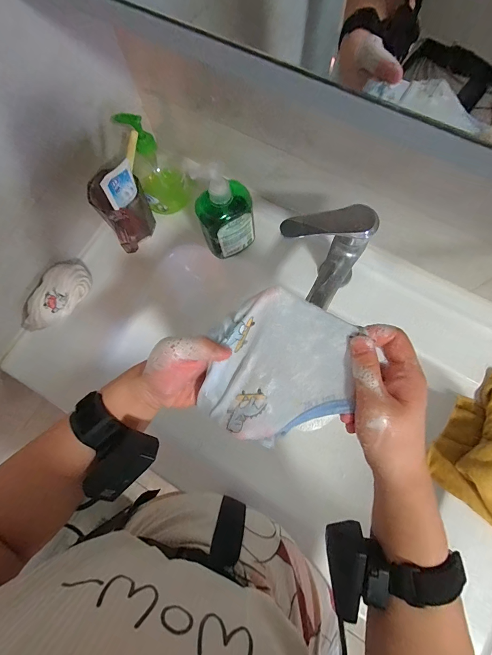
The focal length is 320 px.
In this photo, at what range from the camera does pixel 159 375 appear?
27.8cm

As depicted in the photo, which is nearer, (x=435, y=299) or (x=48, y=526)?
(x=48, y=526)

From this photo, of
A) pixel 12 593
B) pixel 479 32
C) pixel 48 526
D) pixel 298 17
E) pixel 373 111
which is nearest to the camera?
pixel 12 593

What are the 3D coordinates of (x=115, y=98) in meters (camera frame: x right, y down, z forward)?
(-0.191, -0.335, 0.468)

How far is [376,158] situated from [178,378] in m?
0.354

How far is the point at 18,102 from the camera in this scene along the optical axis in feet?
1.203

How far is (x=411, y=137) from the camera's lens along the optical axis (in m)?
0.363

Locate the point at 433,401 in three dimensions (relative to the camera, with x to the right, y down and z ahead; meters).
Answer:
(0.302, 0.119, 0.514)

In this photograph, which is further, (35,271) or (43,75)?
(35,271)

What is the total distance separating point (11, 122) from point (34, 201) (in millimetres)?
100

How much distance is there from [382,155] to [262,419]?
345 mm

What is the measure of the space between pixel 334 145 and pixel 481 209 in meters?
0.195

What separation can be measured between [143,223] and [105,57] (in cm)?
21.7

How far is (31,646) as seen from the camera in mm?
179

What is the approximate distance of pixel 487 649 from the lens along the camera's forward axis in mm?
395

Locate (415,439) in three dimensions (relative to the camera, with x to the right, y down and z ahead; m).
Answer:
(0.132, 0.087, 0.250)

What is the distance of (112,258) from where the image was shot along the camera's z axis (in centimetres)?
57.3

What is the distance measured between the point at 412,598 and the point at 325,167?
0.463 m

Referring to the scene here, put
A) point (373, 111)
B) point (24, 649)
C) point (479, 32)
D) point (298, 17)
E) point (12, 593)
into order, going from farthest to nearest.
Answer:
point (298, 17), point (479, 32), point (373, 111), point (12, 593), point (24, 649)

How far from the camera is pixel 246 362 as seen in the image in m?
0.288

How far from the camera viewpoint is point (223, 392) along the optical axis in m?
0.294

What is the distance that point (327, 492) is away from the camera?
0.536 metres

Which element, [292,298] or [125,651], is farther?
[292,298]
